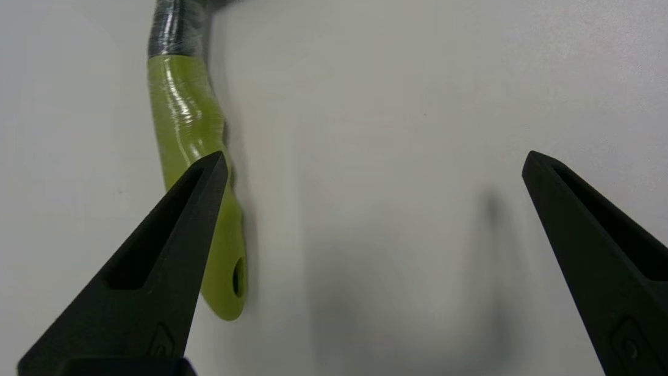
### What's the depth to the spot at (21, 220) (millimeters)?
254 millimeters

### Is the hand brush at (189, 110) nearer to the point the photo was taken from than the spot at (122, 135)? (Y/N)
Y

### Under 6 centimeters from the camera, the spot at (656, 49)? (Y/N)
N

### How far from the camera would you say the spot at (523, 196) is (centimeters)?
15.5 centimeters

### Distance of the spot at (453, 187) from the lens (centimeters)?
16.4 centimeters

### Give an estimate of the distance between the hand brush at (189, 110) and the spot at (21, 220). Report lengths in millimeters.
167 millimeters

